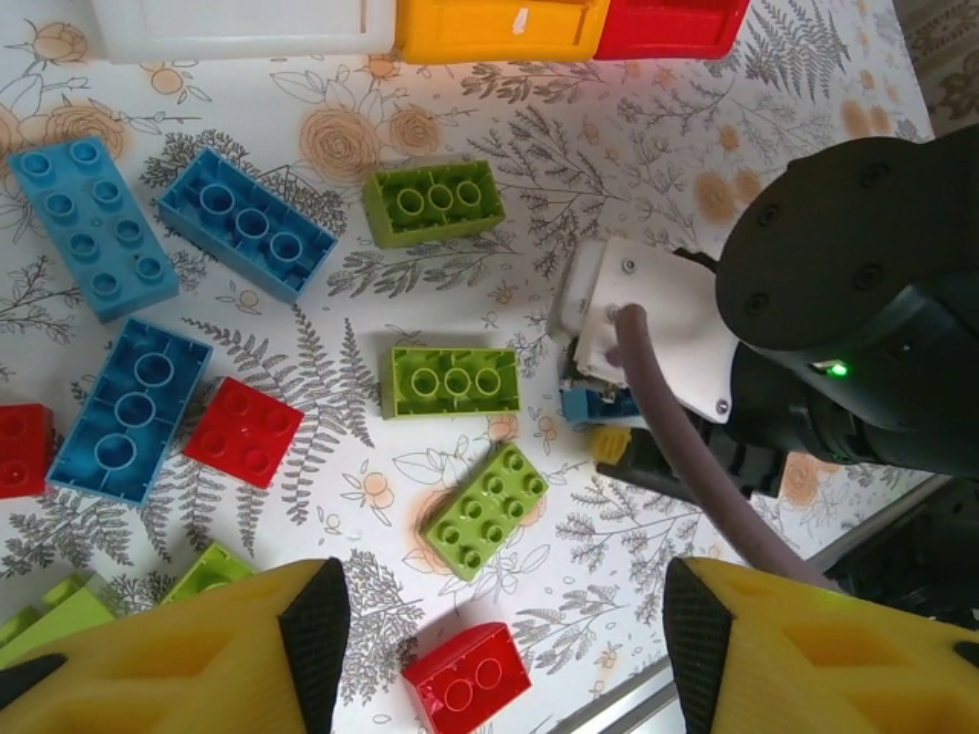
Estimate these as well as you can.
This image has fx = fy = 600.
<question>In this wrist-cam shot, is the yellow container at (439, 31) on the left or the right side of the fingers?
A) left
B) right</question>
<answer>A</answer>
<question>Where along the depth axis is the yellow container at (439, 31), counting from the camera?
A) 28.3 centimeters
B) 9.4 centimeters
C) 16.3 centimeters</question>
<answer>A</answer>
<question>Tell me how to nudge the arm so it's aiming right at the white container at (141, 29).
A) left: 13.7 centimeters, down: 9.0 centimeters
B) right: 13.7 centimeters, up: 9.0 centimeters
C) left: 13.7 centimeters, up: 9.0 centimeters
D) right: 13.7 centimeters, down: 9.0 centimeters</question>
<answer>C</answer>
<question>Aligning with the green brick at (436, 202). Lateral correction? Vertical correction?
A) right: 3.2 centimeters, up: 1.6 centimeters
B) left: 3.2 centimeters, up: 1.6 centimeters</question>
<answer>B</answer>
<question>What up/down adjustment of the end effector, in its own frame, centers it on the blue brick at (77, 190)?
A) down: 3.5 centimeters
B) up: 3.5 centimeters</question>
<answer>B</answer>
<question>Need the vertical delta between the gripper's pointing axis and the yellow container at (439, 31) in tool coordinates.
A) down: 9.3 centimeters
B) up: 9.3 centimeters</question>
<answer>B</answer>
